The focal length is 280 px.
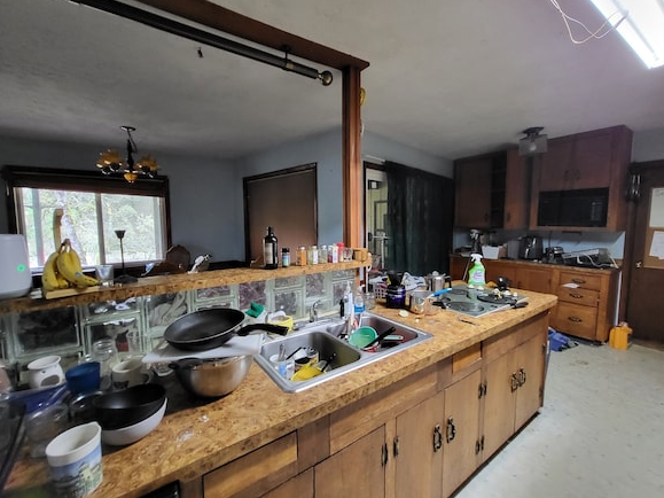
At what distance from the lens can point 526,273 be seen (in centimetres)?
340

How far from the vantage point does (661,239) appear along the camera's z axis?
293cm

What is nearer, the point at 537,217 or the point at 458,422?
the point at 458,422

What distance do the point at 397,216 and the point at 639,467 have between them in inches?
96.6

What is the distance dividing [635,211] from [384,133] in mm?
2895

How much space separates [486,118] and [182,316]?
2874mm

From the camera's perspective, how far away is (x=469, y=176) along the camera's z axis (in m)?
3.97

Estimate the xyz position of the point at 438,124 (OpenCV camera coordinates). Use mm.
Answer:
(1036, -1213, 2690)

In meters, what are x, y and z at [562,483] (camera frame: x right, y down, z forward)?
(1.23, 1.25, 1.52)

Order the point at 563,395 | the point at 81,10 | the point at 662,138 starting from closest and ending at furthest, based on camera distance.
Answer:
the point at 81,10, the point at 563,395, the point at 662,138

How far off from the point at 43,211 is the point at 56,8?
72.6 inches

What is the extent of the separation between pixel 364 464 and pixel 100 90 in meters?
2.65

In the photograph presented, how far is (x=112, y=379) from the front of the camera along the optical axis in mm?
921

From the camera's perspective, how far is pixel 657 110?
93.9 inches

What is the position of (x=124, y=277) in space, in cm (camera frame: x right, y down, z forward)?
(-80, 11, 109)

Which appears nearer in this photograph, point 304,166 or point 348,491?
point 348,491

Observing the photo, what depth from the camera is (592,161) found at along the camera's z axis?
297cm

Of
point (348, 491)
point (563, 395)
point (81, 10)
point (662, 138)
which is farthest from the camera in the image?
point (662, 138)

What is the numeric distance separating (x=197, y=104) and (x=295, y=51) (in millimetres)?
1078

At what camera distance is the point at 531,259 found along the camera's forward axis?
3527 mm

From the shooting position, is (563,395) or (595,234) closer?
(563,395)

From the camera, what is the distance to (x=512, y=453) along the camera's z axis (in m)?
1.71

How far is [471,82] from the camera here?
1874 mm
